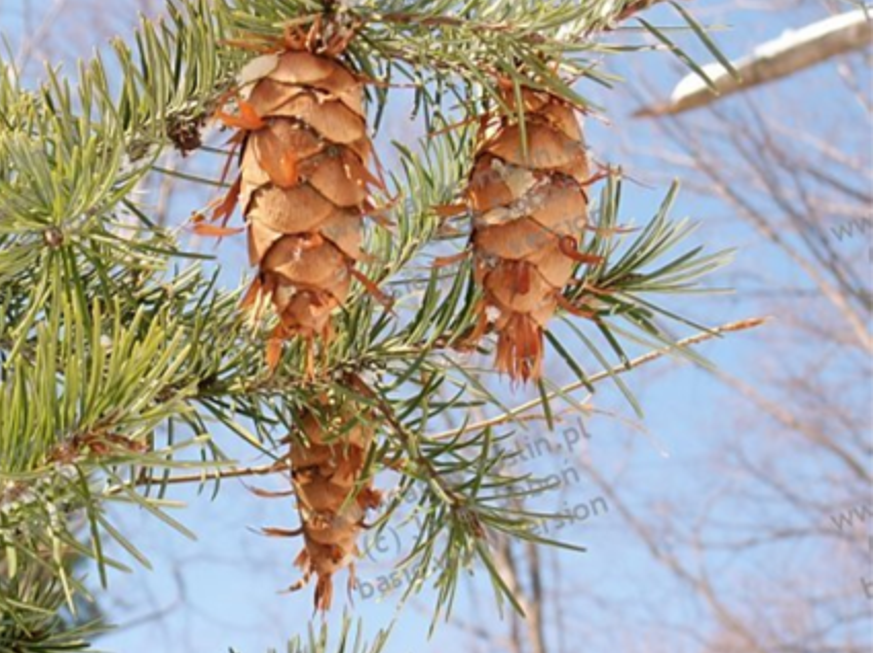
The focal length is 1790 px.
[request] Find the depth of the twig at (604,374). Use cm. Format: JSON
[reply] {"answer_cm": 35}
